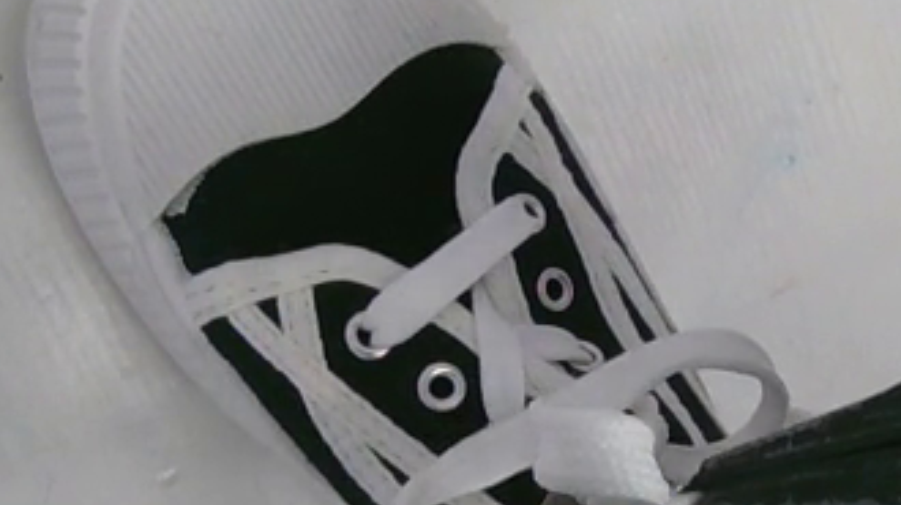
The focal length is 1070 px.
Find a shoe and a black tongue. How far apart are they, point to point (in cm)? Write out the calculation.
Shoe: at (312, 159), depth ~ 19.3 cm
Black tongue: at (367, 181), depth ~ 19.7 cm
Offset across the image ~ 1.0 cm
Depth offset = 19.7 - 19.3 = 0.4 cm
Total distance = sqrt(offset across the image**2 + depth offset**2) = sqrt(1.0**2 + 0.4**2) = 1.1 cm
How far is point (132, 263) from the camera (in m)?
0.189
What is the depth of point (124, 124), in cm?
17.8
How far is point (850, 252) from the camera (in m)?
0.320
